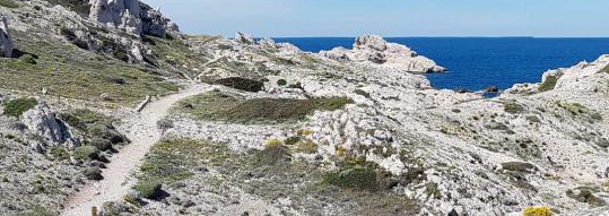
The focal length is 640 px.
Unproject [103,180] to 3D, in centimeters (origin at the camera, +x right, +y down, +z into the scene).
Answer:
(-1141, 408, 3645)

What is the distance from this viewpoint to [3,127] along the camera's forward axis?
128 feet

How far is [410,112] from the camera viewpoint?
57817 millimetres

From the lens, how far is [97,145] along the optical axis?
41.2m

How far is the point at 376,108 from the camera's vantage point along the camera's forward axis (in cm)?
5757

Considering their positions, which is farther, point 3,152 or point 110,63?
point 110,63

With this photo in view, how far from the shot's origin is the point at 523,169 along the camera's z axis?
148ft

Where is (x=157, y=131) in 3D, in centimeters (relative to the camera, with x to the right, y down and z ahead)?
(-1111, 176, 4841)

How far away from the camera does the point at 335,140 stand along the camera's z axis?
138 ft

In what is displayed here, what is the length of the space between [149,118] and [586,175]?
34630 millimetres

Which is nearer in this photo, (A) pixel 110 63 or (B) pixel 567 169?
(B) pixel 567 169

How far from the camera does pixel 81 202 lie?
106ft

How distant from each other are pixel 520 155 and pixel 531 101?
14.2m

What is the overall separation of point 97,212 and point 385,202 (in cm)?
1521

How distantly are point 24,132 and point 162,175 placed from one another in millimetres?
9096

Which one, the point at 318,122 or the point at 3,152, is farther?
the point at 318,122

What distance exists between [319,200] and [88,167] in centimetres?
1366

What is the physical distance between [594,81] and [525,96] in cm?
1052

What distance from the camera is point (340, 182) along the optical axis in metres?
37.9

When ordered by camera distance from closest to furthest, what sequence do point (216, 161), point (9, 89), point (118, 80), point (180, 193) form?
point (180, 193) → point (216, 161) → point (9, 89) → point (118, 80)

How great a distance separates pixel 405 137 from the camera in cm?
4296

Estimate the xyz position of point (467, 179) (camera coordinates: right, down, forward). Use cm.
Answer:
(975, 424, 3829)

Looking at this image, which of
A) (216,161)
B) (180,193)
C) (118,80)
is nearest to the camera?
(180,193)
